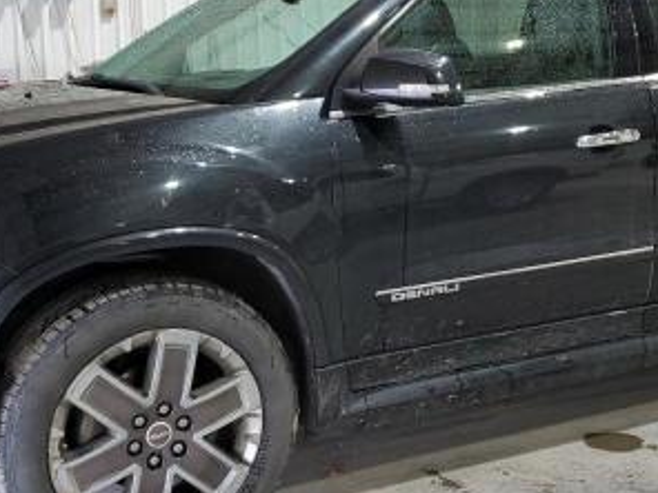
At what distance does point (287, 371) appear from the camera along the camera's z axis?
8.95 feet

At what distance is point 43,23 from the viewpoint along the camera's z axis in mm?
7492

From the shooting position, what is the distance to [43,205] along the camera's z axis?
7.94 feet

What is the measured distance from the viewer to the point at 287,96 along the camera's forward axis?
2.70 m

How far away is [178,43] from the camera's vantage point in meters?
3.44

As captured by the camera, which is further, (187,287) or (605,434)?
(605,434)

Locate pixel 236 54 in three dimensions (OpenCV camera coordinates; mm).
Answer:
(-257, -539, 3115)

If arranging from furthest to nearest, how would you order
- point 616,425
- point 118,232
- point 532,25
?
point 616,425, point 532,25, point 118,232

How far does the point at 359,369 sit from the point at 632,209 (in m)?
0.92

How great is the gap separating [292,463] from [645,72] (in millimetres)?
1559

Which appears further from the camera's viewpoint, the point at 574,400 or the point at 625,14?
the point at 574,400

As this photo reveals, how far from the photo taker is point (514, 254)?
9.61ft

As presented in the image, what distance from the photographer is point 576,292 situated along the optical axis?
3050mm

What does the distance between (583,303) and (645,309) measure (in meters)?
0.24

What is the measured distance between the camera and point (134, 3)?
7725mm

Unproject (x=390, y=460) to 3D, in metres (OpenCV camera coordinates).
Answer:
(0.19, 0.66, 3.37)

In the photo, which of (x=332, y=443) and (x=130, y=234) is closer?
(x=130, y=234)

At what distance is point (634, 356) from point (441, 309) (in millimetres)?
706

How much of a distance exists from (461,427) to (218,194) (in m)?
1.44

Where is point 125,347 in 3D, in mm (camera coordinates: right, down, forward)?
(-465, 232, 2547)

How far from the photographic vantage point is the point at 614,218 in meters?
3.05

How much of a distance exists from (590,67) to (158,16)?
208 inches

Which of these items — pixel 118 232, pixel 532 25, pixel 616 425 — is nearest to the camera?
pixel 118 232
